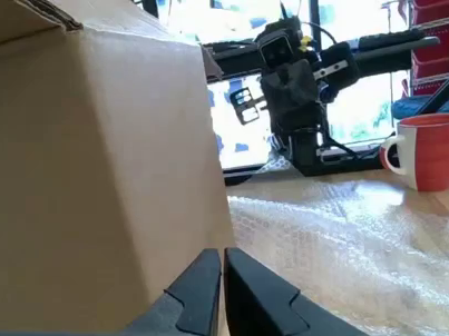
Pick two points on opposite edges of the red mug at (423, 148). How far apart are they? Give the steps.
True span ≈ 11.7 cm
Endpoints: (423, 115), (423, 190)
Apparent span = 190 − 115 = 75 px
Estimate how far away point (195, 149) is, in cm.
31.9
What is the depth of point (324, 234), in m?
0.48
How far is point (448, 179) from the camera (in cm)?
52.2
